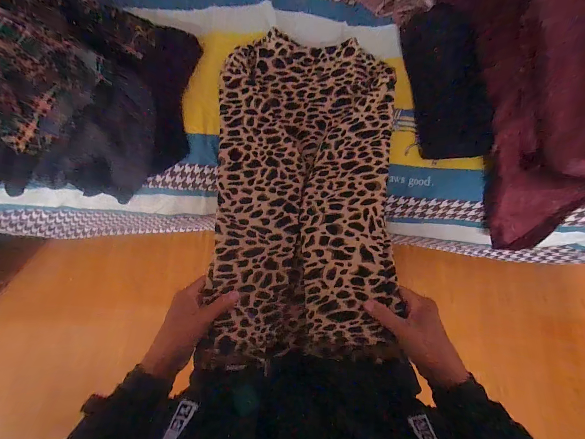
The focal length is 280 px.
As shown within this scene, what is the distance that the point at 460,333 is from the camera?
3.195ft

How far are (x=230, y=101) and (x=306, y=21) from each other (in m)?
0.255

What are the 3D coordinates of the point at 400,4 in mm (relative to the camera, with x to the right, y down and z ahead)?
(224, -445, 584)

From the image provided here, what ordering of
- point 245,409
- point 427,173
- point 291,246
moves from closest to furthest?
point 245,409 → point 291,246 → point 427,173

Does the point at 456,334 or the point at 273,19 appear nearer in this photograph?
the point at 273,19

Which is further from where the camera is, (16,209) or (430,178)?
(16,209)

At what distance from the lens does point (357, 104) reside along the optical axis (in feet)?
1.692

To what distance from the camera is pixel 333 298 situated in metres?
0.421

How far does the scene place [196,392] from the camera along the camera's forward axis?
0.371m

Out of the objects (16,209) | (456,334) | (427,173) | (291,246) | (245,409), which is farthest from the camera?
(456,334)

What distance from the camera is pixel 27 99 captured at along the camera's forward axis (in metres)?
0.444

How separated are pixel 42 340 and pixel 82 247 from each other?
390 mm

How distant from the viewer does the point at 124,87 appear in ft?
1.625

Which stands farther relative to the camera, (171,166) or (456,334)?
(456,334)

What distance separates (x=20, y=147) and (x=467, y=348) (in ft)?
4.257

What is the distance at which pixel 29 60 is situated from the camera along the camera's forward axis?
432 millimetres

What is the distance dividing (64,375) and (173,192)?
3.454ft

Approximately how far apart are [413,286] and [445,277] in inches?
4.22

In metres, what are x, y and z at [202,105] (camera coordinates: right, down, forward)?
(-0.175, -0.220, 0.546)

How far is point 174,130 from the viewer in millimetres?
534

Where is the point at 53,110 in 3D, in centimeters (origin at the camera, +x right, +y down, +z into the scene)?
(-39.4, -18.0, 46.3)

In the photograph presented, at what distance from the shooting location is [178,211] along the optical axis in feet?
2.027

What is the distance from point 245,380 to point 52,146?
0.508 m
